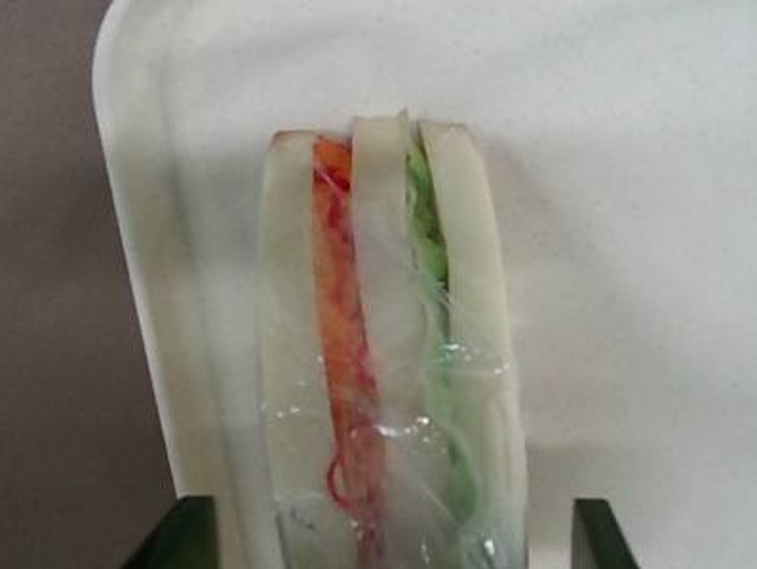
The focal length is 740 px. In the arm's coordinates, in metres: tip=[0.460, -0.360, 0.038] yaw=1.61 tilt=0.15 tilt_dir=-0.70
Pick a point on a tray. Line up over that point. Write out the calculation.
Tray: at (756, 200)
Spot straight below the gripper: (399, 520)
Offset right in the picture ~ 0.080 m
Offset up in the picture ~ 0.066 m
Picture right, in the arm's axes = (cos(yaw), sin(yaw)) = (cos(1.61), sin(1.61)) = (-0.039, 0.999)
Picture up, in the arm's axes = (-sin(yaw), cos(yaw)) = (-0.999, -0.039)
Move = offset right * picture right + offset up * picture up = 0.080 * (-0.039, 0.999) + 0.066 * (-0.999, -0.039) = (-0.069, 0.077) m
Target = tip + move = (0.460, -0.360) + (-0.069, 0.077) = (0.391, -0.283) m
Length of the move = sqrt((-0.069)**2 + 0.077**2) = 0.103 m
Lined up before the move (within 0.02 m)? 0.103 >= 0.02, so no
